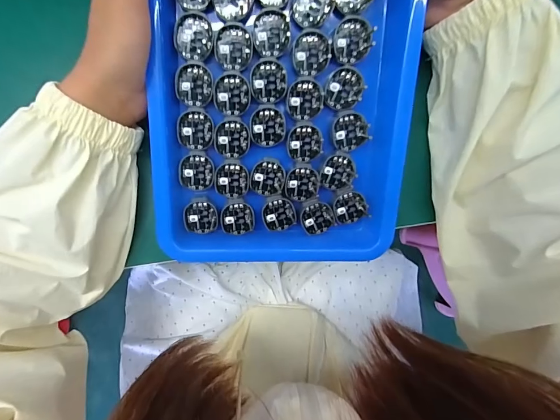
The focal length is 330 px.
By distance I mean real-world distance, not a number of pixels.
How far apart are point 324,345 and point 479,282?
172 mm

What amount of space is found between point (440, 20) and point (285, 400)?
282mm

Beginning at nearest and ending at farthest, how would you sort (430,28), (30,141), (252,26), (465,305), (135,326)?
(30,141)
(252,26)
(430,28)
(465,305)
(135,326)

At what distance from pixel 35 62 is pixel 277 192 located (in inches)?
8.43

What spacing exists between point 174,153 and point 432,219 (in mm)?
209

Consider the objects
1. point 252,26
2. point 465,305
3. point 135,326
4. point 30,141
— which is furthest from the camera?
point 135,326

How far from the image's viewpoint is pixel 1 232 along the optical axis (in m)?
0.194

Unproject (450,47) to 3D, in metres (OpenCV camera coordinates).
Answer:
(0.117, -0.113, 0.238)

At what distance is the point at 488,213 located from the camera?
26.3 centimetres

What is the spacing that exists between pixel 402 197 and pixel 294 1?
0.171m

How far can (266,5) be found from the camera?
0.216 meters

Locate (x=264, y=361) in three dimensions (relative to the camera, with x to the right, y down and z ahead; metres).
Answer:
(-0.018, 0.168, 0.367)

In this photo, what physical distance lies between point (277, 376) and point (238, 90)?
0.291 meters

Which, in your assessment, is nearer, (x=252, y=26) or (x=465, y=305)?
(x=252, y=26)

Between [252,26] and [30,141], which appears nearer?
[30,141]

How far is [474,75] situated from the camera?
0.234 metres

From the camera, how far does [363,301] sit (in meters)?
0.418

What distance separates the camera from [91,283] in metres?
0.234

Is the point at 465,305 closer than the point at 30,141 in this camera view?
No

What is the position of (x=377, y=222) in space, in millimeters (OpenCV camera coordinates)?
(72, 9, 253)

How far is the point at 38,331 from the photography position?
234 millimetres

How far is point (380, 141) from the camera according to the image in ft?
0.805

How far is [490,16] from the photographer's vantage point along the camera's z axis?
0.219 metres
